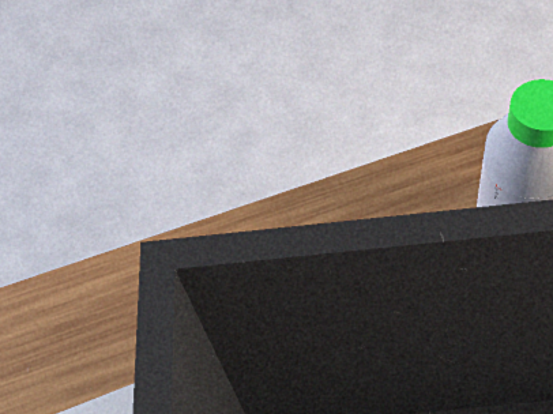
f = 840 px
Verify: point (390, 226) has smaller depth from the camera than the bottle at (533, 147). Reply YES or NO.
YES.
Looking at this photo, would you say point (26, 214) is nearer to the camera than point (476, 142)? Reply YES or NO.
NO.
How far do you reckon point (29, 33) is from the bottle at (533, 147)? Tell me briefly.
A straight line from point (29, 33) to the bottle at (533, 147) would be 50.4 in long.
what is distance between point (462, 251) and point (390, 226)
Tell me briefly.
A string stretched from point (462, 251) to point (390, 226) would measure 1.0 in.
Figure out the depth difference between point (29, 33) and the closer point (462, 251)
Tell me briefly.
Point (29, 33) is farther from the camera than point (462, 251) by 48.4 in.
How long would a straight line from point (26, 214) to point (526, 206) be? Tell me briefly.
From point (26, 214) to point (526, 206) it is 44.0 in.
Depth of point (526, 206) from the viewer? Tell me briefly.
Measured from the camera, point (526, 206) is 10.9 in away.
